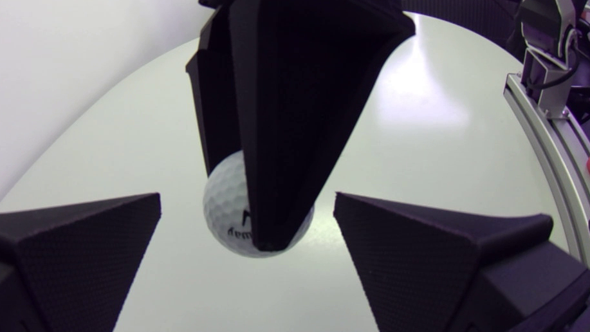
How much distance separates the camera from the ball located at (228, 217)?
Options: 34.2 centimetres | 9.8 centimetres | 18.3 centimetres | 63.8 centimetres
9.8 centimetres
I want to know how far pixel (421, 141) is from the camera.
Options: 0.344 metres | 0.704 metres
0.344 metres
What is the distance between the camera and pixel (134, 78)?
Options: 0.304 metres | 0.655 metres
0.655 metres
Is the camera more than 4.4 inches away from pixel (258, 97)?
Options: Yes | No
No
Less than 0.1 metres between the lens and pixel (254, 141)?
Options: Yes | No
Yes
